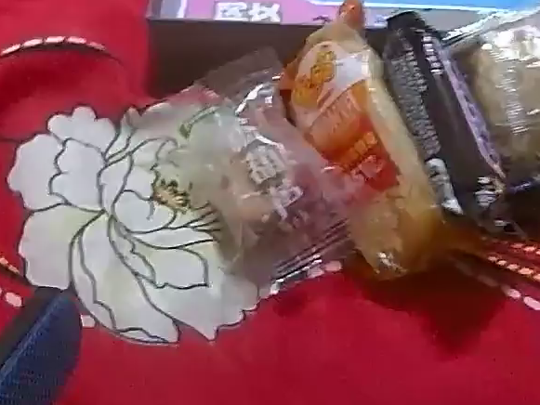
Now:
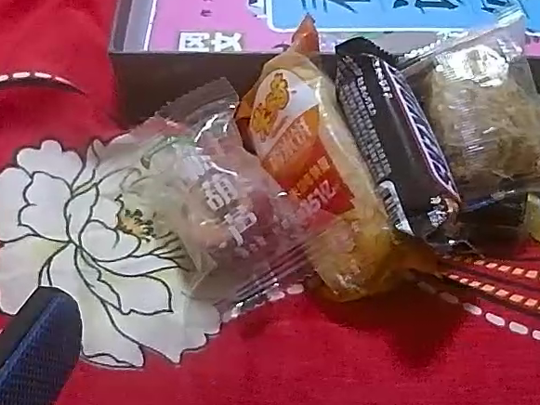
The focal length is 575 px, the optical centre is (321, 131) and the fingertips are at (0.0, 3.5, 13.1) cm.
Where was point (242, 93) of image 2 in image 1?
[285, 64]
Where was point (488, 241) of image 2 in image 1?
[528, 224]
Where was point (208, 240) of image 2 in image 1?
[250, 213]
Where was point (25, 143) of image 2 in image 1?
[57, 109]
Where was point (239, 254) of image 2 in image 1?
[282, 229]
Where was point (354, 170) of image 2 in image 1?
[401, 146]
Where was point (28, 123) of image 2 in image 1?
[60, 89]
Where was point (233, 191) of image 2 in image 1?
[278, 163]
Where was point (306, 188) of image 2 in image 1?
[350, 162]
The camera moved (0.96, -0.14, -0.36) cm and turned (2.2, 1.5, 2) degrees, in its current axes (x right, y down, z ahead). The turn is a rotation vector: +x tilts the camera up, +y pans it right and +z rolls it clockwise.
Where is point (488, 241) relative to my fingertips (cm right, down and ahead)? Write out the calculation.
Match in image 1: (528, 224)
Lens distortion: too large to triangulate
Depth by eye ≈ 20.3 cm
Right of the camera ≈ 6.2 cm
Down from the camera ≈ 4.1 cm
From the fingertips = (right, down, depth) - fingertips = (6.2, 4.1, 20.3) - (0.0, 3.5, 13.1) = (6.2, 0.6, 7.2) cm
Between the fingers? no
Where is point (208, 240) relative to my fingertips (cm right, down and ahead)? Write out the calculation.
Match in image 1: (250, 213)
Lens distortion: too large to triangulate
Depth by eye ≈ 17.1 cm
Right of the camera = (x - centre x) * depth / focal length = (208 - 321) * 17.1 / 575 = -3.4 cm
Down from the camera = (y - centre y) * depth / focal length = (240 - 131) * 17.1 / 575 = 3.2 cm
From the fingertips = (right, down, depth) - fingertips = (-3.4, 3.2, 17.1) - (0.0, 3.5, 13.1) = (-3.4, -0.3, 4.0) cm
Between the fingers? no
